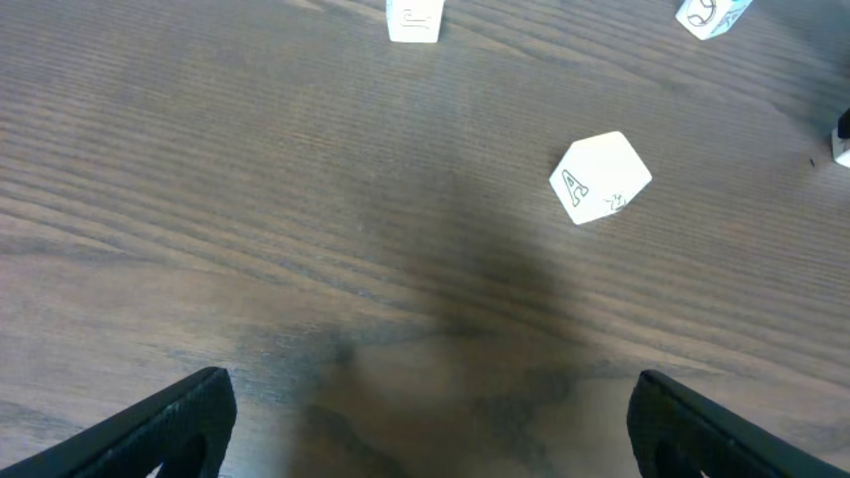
A vertical partition drawn in the image halfway between the cube @ (417, 21) and the block @ (600, 177) splits the picture in two. Which part holds the cube @ (417, 21): left or right?

Left

Sliding the cube @ (417, 21) straight sideways in the image until it meets the block @ (600, 177), which direction would it travel: left or right?

Right

If you cropped rows off the bottom of the photo one at a time, which of the block @ (600, 177) or the cube @ (417, 21) would disappear first?

The block

Scanning the photo from top to bottom, do you reach the cube @ (417, 21) before the block @ (600, 177)?

Yes

